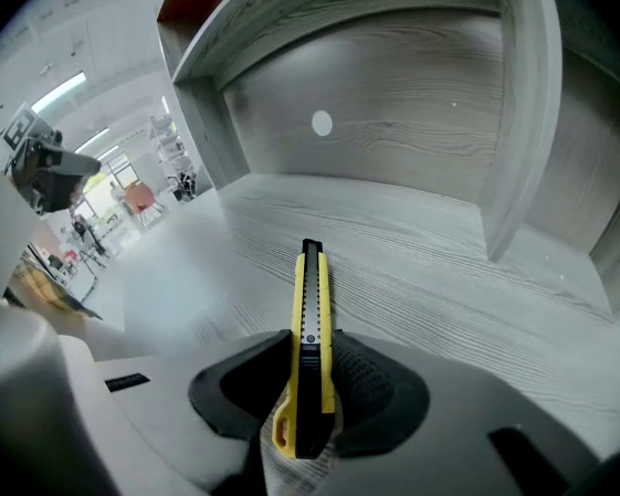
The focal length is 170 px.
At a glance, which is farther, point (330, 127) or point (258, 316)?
point (330, 127)

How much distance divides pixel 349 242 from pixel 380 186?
16.3 centimetres

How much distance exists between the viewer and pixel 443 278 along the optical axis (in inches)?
5.11

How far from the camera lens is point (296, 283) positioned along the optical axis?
5.00 inches

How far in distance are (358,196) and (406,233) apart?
0.377 ft

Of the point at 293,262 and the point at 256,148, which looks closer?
the point at 293,262

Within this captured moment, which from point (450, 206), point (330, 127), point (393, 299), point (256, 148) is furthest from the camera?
point (256, 148)

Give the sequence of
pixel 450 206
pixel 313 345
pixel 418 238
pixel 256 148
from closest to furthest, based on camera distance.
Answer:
pixel 313 345, pixel 418 238, pixel 450 206, pixel 256 148

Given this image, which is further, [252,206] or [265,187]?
[265,187]

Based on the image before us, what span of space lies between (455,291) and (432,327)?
0.045 meters

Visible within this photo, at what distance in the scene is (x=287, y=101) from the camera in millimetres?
285

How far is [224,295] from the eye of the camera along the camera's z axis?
168 millimetres

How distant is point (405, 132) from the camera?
0.685ft

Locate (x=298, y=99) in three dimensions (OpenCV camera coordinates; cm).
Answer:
(-2.4, -30.1, 27.1)

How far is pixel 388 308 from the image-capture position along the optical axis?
0.410 feet

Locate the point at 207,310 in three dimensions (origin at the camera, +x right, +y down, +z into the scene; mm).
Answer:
(-110, 67, 156)

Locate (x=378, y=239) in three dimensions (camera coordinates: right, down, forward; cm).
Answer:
(8.0, -1.0, 18.5)

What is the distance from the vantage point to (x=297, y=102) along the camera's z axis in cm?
27.7

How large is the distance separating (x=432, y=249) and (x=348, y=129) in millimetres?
252

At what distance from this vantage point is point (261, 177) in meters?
0.454

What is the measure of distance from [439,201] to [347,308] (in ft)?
0.746

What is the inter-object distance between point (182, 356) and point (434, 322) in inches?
8.90

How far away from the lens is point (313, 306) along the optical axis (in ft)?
0.383
